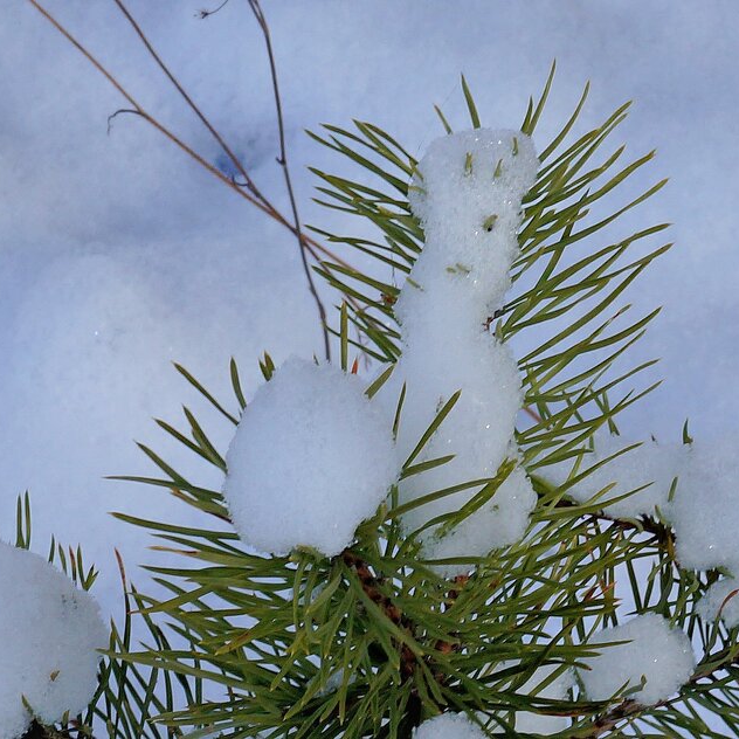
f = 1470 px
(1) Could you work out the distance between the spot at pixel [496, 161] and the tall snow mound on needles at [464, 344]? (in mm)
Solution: 67 mm
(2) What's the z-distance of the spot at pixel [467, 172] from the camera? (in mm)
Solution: 482 mm
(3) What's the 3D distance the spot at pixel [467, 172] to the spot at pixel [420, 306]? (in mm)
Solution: 49 mm
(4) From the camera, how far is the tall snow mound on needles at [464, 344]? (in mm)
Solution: 461 mm
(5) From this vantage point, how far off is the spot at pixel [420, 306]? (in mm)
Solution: 468 mm
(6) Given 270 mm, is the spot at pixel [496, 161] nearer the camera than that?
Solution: nope
